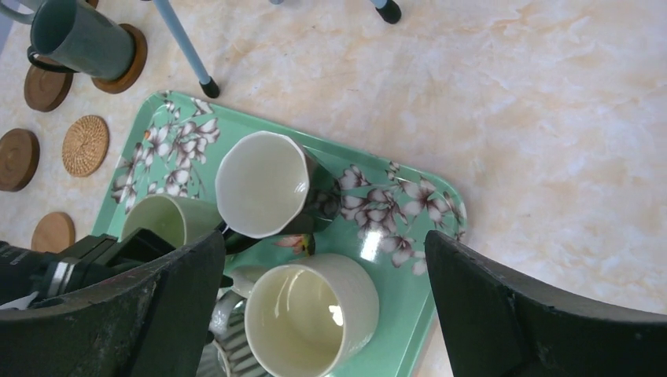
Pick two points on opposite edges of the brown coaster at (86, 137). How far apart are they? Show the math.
Actual span: about 9.6 cm
Edge pixels: (85, 116), (85, 176)
Span in pixels = 176 - 116 = 60 px
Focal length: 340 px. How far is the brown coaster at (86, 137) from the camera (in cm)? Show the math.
Depth = focal length * actual span / span in pixels = 340 * 9.6 / 60 = 54.4 cm
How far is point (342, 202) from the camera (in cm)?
35.6
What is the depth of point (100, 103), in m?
0.527
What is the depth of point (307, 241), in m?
0.362
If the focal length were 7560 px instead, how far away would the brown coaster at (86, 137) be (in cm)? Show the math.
Depth = focal length * actual span / span in pixels = 7560 * 9.6 / 60 = 1209.6 cm
